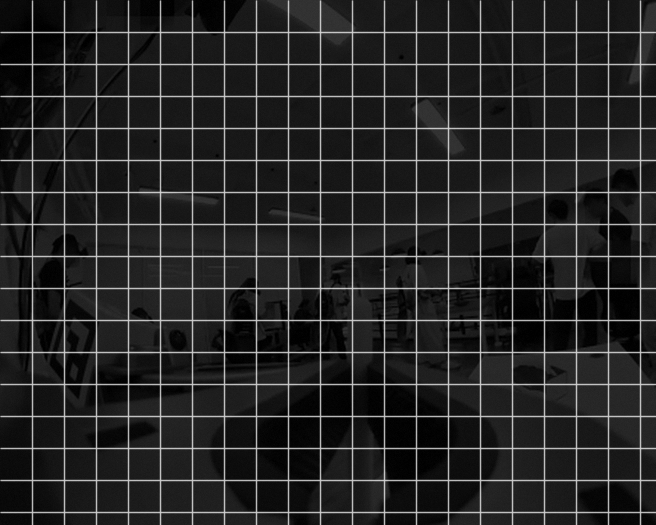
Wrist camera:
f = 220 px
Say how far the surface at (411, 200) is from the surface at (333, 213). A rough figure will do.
2.3 m

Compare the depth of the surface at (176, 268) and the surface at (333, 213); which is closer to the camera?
The surface at (176, 268)

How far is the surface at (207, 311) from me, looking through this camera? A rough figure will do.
4.1 m

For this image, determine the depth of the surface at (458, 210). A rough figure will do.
3.6 m

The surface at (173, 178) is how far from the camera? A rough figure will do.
3.8 m

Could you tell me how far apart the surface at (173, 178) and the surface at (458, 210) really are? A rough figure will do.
5.5 m

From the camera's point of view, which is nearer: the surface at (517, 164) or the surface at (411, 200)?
The surface at (517, 164)

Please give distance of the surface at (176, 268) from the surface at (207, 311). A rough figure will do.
1.0 m

